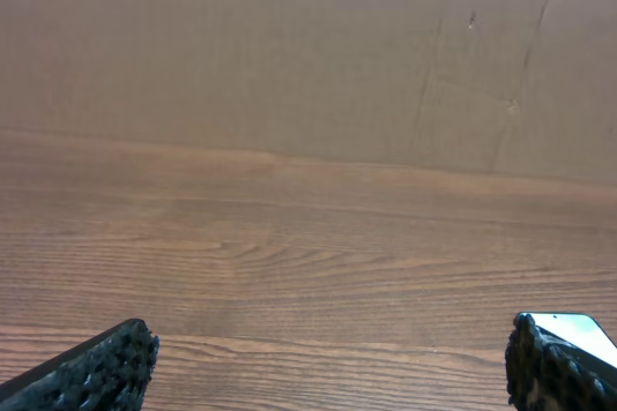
distance camera to the phone seen at <574, 327>	33 cm
hand lateral shift for the phone seen at <574, 327>	21 cm right
